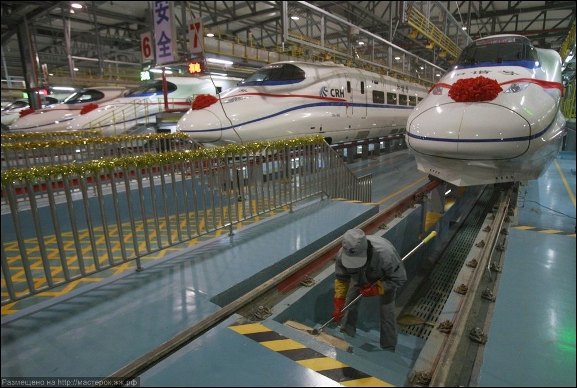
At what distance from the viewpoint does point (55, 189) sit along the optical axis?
6074 mm

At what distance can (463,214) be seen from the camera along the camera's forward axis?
28.7ft

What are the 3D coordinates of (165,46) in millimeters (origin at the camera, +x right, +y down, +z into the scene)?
(-3240, -3867, 8742)

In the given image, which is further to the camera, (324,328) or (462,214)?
(462,214)

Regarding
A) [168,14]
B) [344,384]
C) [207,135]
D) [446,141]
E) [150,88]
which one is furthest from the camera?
[150,88]

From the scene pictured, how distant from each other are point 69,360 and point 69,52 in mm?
16831

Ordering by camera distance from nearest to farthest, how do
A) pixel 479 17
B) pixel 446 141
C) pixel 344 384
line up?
1. pixel 344 384
2. pixel 446 141
3. pixel 479 17

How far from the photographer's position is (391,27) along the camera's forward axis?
10891mm

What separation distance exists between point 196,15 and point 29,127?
12705 mm

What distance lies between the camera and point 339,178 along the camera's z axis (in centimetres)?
630

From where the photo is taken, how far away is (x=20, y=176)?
266 cm

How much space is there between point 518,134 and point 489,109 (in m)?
0.48

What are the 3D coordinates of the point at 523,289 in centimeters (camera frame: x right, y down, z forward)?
(216, 88, 305)

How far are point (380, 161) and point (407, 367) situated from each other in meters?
10.1

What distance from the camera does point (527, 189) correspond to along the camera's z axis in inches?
361

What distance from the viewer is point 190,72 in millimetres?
8172

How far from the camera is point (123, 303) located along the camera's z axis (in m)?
2.83

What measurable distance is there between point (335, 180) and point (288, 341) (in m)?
4.20

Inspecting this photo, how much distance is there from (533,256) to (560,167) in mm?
11833

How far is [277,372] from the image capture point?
191 centimetres

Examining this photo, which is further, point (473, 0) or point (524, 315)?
point (473, 0)

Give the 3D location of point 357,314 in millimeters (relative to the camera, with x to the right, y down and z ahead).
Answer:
(767, 1342, 3715)

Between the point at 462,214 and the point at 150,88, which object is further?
the point at 150,88
